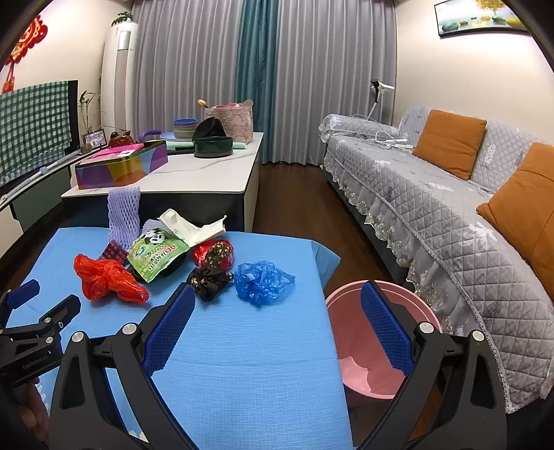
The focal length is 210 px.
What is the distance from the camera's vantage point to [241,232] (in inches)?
17.91

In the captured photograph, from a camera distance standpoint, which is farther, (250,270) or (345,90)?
(345,90)

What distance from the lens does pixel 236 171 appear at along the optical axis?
20.79 inches

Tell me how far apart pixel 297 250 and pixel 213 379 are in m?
0.286

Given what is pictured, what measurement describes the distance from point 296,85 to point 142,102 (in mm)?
1683

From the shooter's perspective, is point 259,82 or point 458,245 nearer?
point 458,245

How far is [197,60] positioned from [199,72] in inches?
5.73

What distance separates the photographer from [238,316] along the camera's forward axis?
0.277 meters

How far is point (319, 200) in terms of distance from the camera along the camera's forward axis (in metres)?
1.435

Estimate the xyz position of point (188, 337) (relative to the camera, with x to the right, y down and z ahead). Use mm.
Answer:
(-117, 146, 237)

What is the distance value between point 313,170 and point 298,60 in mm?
1195

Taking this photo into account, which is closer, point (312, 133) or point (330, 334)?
point (330, 334)

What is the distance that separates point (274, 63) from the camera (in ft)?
5.395

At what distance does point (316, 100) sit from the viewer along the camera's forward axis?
1861mm

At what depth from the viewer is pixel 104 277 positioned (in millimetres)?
243

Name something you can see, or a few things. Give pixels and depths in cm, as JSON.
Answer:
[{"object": "pink bin", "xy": [364, 350], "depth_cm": 44.6}]

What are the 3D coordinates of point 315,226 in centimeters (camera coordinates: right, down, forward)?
(20.6, -0.4, 112.4)

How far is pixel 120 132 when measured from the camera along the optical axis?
1.453 m
